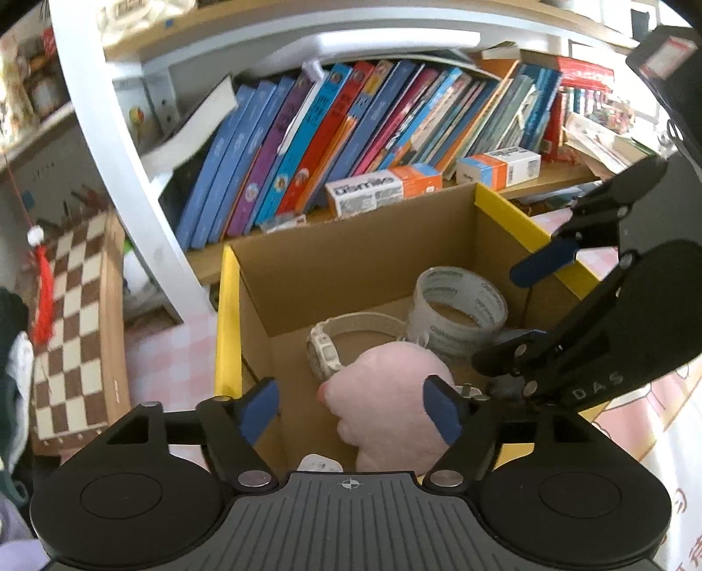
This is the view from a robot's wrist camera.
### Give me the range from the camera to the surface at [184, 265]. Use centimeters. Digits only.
33.3

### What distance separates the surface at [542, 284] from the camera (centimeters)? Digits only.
22.5

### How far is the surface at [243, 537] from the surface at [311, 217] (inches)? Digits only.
16.0

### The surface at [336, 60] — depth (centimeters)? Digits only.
30.3

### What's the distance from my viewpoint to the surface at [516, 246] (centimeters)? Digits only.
24.5

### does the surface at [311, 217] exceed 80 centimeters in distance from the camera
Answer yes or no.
No.

